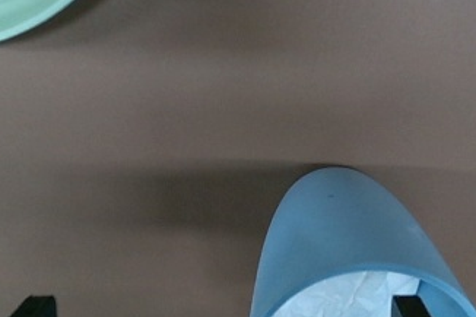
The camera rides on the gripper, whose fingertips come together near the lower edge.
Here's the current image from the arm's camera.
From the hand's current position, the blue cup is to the right.
